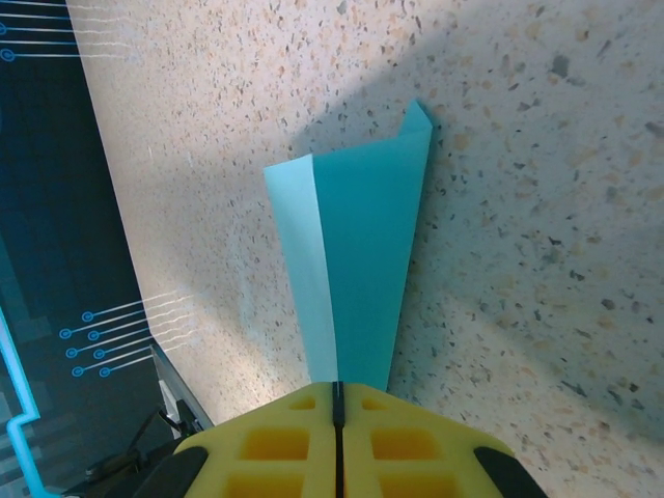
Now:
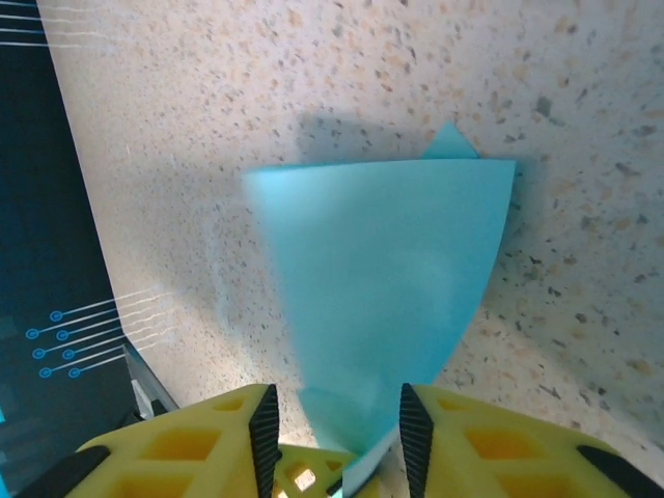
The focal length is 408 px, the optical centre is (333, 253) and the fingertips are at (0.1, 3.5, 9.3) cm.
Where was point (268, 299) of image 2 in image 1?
[281, 295]
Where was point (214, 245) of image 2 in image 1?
[229, 242]
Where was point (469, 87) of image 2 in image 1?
[477, 54]
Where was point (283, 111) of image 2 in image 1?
[290, 98]
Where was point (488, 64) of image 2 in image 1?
[498, 25]
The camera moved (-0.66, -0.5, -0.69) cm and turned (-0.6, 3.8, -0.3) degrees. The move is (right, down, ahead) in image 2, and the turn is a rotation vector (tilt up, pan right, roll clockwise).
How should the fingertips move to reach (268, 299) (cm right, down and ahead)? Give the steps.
Match in image 1: (281, 295)
Lens distortion: small
Corrected for the turn = (281, 295) rotated by (0.6, -3.8, 0.3) degrees = (253, 291)
Disparity in x = 253 - 268 = -15 px
Pixels from centre = 253 - 333 = -80 px
Depth = (focal length * move right - pixels from centre * move ahead) / disparity = (408 * (-0.66) - (-80) * (-0.69)) / (-15) = (-269.28 - 55.2) / (-15) = -324.48 / (-15) = 21.6 cm
Right of the camera = (x - centre x) * depth / focal length = (268 - 333) * 21.6 / 408 = -3.4 cm
Down from the camera = (y - centre y) * depth / focal length = (299 - 253) * 21.6 / 408 = 2.4 cm
From the fingertips = (right, down, depth) - fingertips = (-3.4, 2.4, 21.6) - (0.1, 3.5, 9.3) = (-3.5, -1.1, 12.3) cm
Between the fingers? no
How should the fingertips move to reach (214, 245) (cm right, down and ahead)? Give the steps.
Match in image 1: (229, 242)
Lens distortion: small
Corrected for the turn = (229, 242) rotated by (0.6, -3.8, 0.3) degrees = (200, 237)
Disparity in x = 200 - 214 = -14 px
Pixels from centre = 200 - 333 = -133 px
Depth = (focal length * move right - pixels from centre * move ahead) / disparity = (408 * (-0.66) - (-133) * (-0.69)) / (-14) = (-269.28 - 91.77) / (-14) = -361.05 / (-14) = 25.8 cm
Right of the camera = (x - centre x) * depth / focal length = (214 - 333) * 25.8 / 408 = -7.5 cm
Down from the camera = (y - centre y) * depth / focal length = (245 - 253) * 25.8 / 408 = -0.5 cm
From the fingertips = (right, down, depth) - fingertips = (-7.5, -0.5, 25.8) - (0.1, 3.5, 9.3) = (-7.6, -4.0, 16.5) cm
Between the fingers? no
